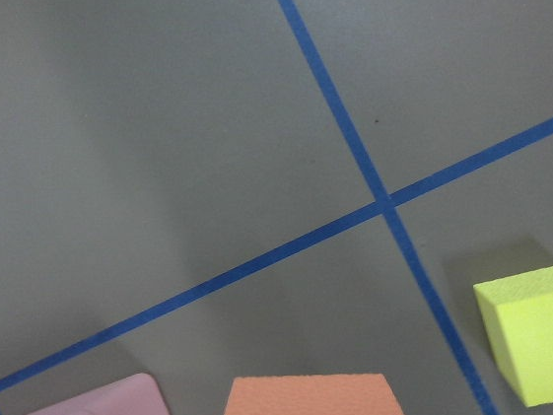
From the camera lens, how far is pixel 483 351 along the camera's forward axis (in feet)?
1.056

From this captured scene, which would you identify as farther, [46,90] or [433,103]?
[46,90]

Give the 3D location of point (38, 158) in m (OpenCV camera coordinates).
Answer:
(-0.203, -0.042, 0.390)

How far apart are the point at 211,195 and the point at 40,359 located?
0.704 feet

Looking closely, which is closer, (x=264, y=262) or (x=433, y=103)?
(x=433, y=103)

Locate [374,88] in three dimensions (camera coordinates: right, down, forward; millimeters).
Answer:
(71, -86, 331)

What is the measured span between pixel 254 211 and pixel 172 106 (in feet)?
0.349

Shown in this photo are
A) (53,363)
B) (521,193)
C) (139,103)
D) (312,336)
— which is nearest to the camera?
(521,193)

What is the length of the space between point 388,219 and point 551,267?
113mm

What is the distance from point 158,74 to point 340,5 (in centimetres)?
15.0

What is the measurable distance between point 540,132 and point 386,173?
0.345 feet

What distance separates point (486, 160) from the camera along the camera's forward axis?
31.7cm

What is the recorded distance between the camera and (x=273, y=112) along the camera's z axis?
0.347m

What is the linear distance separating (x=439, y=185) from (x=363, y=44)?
0.116 m

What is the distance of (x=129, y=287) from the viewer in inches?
14.82

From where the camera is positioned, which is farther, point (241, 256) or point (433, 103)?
point (241, 256)

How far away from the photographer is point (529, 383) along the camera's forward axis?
25.8 centimetres

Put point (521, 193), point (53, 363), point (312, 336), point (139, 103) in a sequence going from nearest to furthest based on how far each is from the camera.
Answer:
1. point (521, 193)
2. point (312, 336)
3. point (139, 103)
4. point (53, 363)

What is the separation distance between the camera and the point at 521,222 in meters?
0.314

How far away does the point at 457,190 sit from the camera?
32.2cm

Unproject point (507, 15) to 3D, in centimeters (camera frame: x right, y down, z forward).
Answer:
(15.7, -13.1, 31.2)

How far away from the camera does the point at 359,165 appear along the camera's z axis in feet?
1.099

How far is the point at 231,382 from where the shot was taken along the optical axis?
36.1cm
